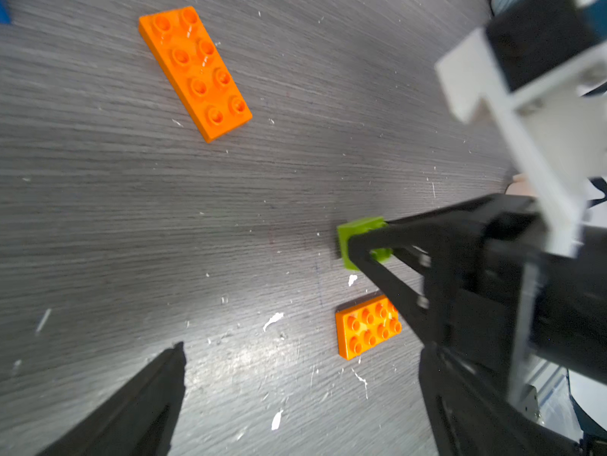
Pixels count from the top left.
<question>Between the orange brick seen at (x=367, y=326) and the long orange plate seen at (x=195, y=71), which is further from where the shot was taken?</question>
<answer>The orange brick is deeper.</answer>
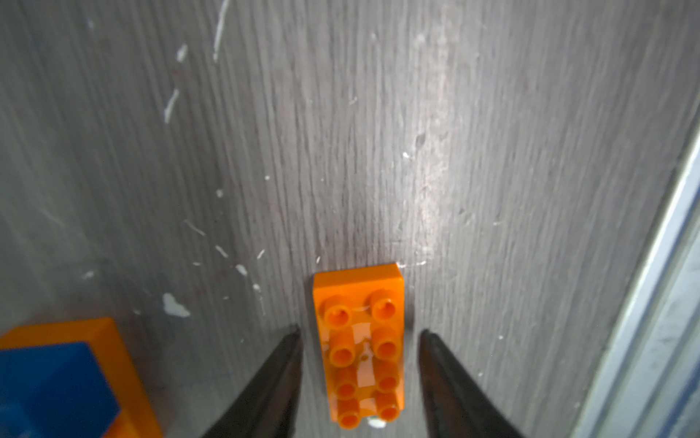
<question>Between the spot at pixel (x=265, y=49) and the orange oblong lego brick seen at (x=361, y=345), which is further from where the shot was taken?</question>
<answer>The orange oblong lego brick seen at (x=361, y=345) is deeper.</answer>
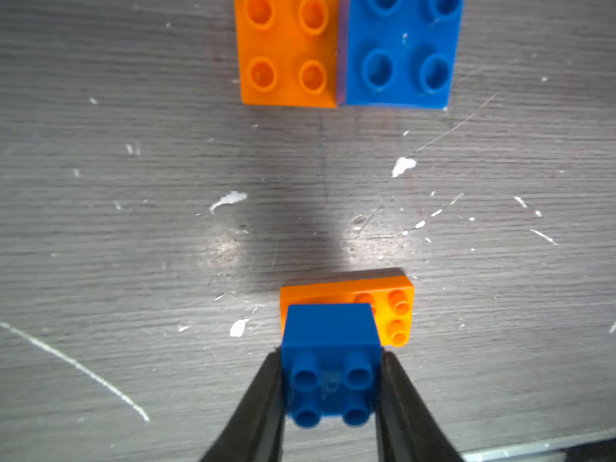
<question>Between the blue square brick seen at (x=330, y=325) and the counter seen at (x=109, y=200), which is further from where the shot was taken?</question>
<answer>The counter is deeper.</answer>
